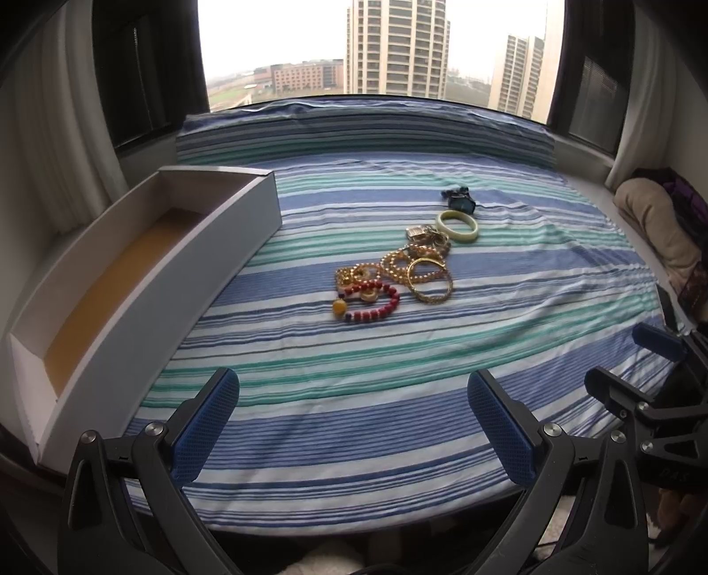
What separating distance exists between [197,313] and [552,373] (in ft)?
1.478

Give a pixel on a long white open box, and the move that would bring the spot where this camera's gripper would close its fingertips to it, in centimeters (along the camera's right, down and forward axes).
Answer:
[146,284], offset (-20.5, -4.3, 8.8)

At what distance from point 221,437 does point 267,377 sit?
8.2cm

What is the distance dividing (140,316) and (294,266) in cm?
21.7

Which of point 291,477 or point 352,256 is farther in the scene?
point 352,256

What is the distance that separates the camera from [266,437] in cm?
22.4

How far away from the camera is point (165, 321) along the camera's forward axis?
0.839ft

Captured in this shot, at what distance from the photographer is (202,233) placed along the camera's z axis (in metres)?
0.276

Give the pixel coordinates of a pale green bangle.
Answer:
[457,226]

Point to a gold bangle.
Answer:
[429, 282]

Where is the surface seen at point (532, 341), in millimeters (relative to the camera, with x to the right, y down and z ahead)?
(234, 63, 292)

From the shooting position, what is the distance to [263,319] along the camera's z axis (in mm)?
314

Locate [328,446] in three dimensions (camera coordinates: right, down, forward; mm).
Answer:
(-20, 142, 223)

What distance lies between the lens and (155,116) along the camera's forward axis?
1.874 feet

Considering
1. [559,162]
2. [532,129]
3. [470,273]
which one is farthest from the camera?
[559,162]

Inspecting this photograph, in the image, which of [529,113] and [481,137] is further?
[529,113]

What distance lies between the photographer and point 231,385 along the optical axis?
105 millimetres

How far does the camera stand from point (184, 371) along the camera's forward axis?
264 millimetres

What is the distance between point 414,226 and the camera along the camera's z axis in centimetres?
43.4

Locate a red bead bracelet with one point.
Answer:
(373, 303)

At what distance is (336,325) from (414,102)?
2.252 ft
